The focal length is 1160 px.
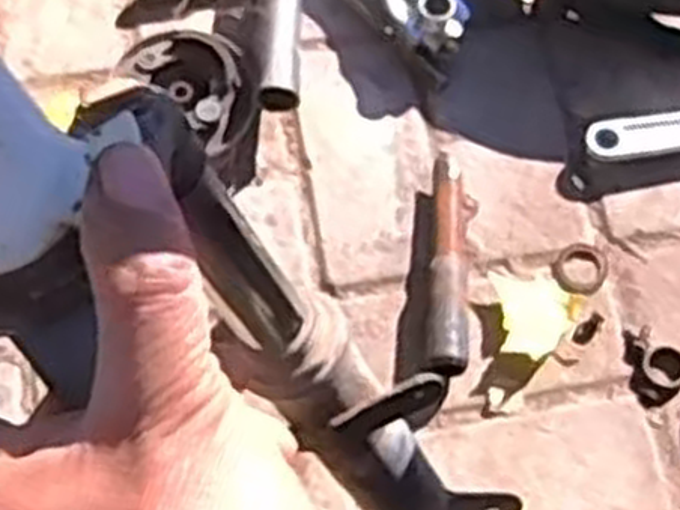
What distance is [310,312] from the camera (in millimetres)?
420

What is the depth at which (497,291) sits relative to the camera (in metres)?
0.783

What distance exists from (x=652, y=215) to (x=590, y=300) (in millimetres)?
80

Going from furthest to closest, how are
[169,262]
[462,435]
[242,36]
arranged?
[242,36] → [462,435] → [169,262]

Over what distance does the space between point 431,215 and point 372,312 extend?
3.42 inches

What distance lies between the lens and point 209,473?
231 millimetres

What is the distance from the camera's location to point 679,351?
2.519 ft

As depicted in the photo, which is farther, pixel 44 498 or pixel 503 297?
pixel 503 297

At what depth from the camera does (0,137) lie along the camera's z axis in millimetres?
242

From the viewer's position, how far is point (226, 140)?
81.5 cm

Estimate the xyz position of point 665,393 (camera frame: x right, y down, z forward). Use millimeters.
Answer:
(215, 91, 754)

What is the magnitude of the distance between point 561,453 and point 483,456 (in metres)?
0.051

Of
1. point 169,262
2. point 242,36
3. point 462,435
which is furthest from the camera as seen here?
point 242,36

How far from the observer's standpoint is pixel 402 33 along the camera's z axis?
0.853 metres

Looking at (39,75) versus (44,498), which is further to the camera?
(39,75)

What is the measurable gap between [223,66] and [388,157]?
13.0cm

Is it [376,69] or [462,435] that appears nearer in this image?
[462,435]

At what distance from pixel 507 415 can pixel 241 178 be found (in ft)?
0.810

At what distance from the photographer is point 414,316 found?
0.767 m

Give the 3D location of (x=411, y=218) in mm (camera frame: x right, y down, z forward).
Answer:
(50, -25, 816)

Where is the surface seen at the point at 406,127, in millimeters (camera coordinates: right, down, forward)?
(48, -92, 842)

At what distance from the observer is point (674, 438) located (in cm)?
74.3

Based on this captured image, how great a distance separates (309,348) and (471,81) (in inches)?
18.65
